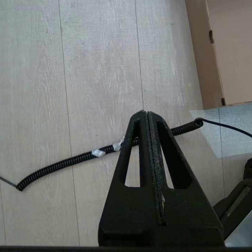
Q1. how far is it the surface at (35, 172) to the surface at (111, 23)
A. 457 millimeters
B. 116 millimeters
C. 909 millimeters
D. 230 millimeters
A1. A

Q2. Find the depth of the surface at (111, 23).
A. 625 millimeters
B. 900 millimeters
A2. A

Q3. Give me the direct distance from the surface at (21, 205) to the surface at (224, 130).
A. 191 millimeters
B. 1060 millimeters
C. 598 millimeters
D. 338 millimeters
A3. C

Q4. Determine the distance from the surface at (73, 122) to the surface at (28, 234).
A. 337 millimeters
B. 675 millimeters
C. 168 millimeters
A4. A

Q5. In this picture, how far from the camera is the surface at (21, 205)?
A. 625 millimeters
B. 2567 millimeters
C. 1266 millimeters
D. 308 millimeters
A5. A

Q6. Let me know the depth of the surface at (224, 130).
A. 375 millimeters
B. 1040 millimeters
C. 225 millimeters
D. 625 millimeters
A6. D

